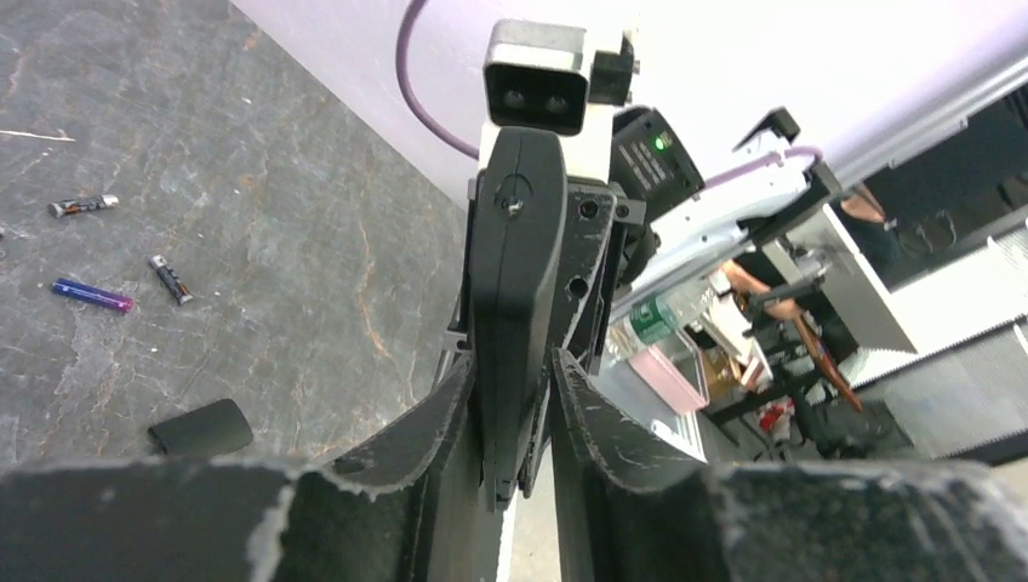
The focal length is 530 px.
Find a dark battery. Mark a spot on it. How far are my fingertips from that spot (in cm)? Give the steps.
Where the fingertips would meet: pixel (515, 358), depth ≈ 14.9 cm
Dark battery: pixel (159, 261), depth ≈ 39.7 cm
Forward = object depth - fingertip depth = 39.7 - 14.9 = 24.8 cm
Right of the fingertips ≈ -27.6 cm
Down from the fingertips ≈ -4.2 cm
Straight-line distance = √(forward² + right² + down²) = √(24.8² + (-27.6)² + (-4.2)²) = 37.3 cm
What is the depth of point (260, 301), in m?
0.453
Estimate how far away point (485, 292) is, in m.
0.095
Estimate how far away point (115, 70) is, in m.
0.469
